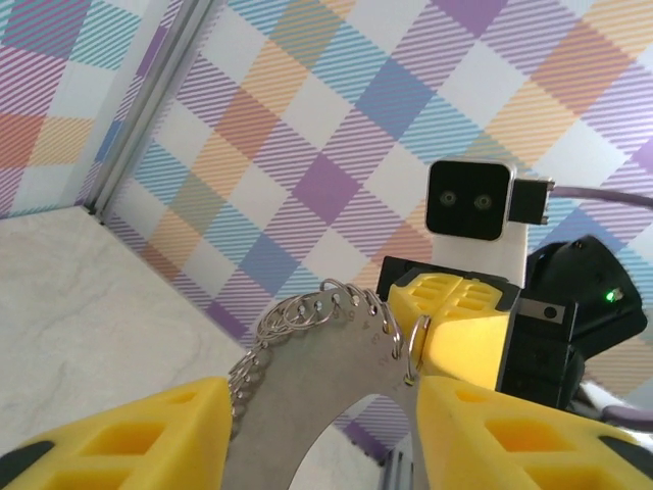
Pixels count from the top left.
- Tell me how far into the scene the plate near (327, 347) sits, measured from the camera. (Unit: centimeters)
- Close to 16.0 cm.
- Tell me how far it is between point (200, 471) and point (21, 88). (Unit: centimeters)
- It's about 60.5 cm.
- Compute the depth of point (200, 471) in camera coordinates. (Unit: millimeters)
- Close to 73 mm.
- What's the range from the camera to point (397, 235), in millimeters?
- About 657 mm.
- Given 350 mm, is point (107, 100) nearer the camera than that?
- No
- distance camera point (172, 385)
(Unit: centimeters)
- Roughly 55.5 cm from the viewpoint.
